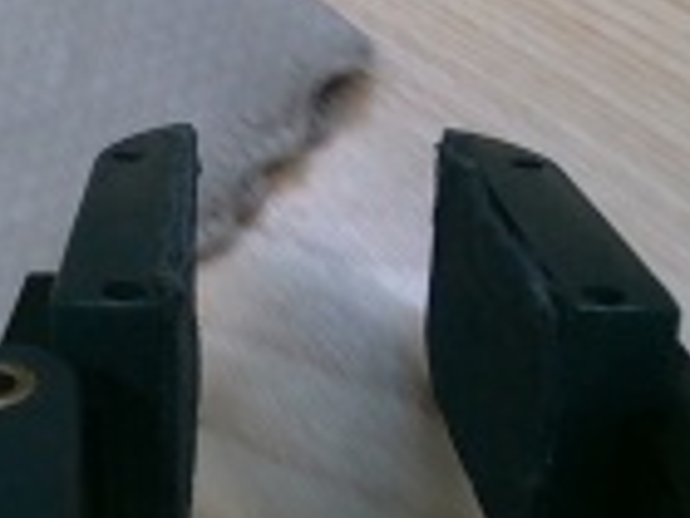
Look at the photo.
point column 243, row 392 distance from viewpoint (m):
0.116
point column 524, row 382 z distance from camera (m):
0.079
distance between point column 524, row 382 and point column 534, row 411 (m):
0.003
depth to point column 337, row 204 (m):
0.126
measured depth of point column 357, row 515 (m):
0.111
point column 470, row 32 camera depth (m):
0.136
